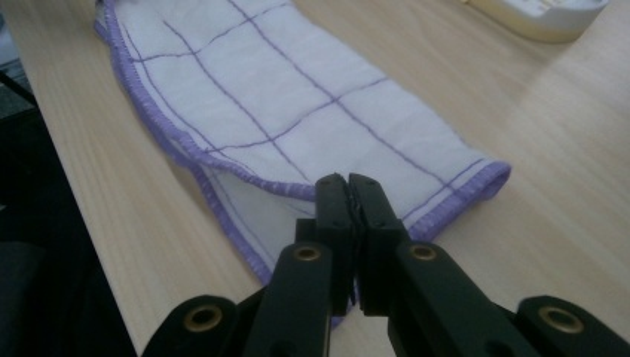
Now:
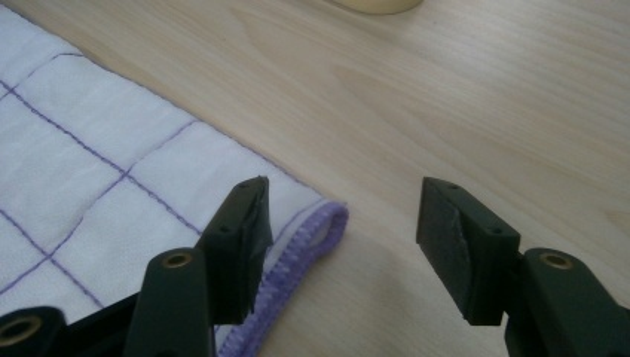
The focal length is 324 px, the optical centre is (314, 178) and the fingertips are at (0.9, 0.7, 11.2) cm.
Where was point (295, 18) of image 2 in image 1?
[463, 26]
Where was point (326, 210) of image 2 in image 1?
[493, 169]
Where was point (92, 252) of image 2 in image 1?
[304, 145]
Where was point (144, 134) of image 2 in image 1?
[347, 77]
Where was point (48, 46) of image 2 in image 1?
out of view
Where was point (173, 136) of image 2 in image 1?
[372, 84]
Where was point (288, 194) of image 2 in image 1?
[462, 147]
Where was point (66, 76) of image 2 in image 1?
[290, 20]
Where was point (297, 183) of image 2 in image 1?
[465, 144]
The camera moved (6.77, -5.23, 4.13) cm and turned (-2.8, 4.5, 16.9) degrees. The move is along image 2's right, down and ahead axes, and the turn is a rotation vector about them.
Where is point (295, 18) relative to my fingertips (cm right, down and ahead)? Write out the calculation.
In image 1: (463, 26)
Lens distortion: small
Corrected for the turn = (463, 26) rotated by (2.8, -4.5, -16.9) degrees = (385, -23)
Parallax in x = 385 - 295 = 90 px
Pixels from centre = 385 - 314 = 71 px
Depth = (focal length * move right - pixels from centre * move ahead) / parallax = (324 * 6.77 - 71 * 4.13) / 90 = (2193.48 - 293.23) / 90 = 1900.25 / 90 = 21.1 cm
Right of the camera = (x - centre x) * depth / focal length = (295 - 314) * 21.1 / 324 = -1.2 cm
Down from the camera = (y - centre y) * depth / focal length = (18 - 178) * 21.1 / 324 = -10.4 cm
From the fingertips = (right, down, depth) - fingertips = (-1.2, -10.4, 21.1) - (0.9, 0.7, 11.2) = (-2.1, -11.1, 9.9) cm
If I closed now, would that point be between the fingertips? no
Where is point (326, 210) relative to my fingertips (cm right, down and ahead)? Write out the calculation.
In image 1: (493, 169)
Lens distortion: small
Corrected for the turn = (493, 169) rotated by (2.8, -4.5, -16.9) degrees = (450, 108)
Parallax in x = 450 - 326 = 124 px
Pixels from centre = 450 - 314 = 136 px
Depth = (focal length * move right - pixels from centre * move ahead) / parallax = (324 * 6.77 - 136 * 4.13) / 124 = (2193.48 - 561.68) / 124 = 1631.8 / 124 = 13.2 cm
Right of the camera = (x - centre x) * depth / focal length = (326 - 314) * 13.2 / 324 = 0.5 cm
Down from the camera = (y - centre y) * depth / focal length = (210 - 178) * 13.2 / 324 = 1.3 cm
From the fingertips = (right, down, depth) - fingertips = (0.5, 1.3, 13.2) - (0.9, 0.7, 11.2) = (-0.4, 0.6, 2.0) cm
If I closed now, would that point be between the fingertips? no
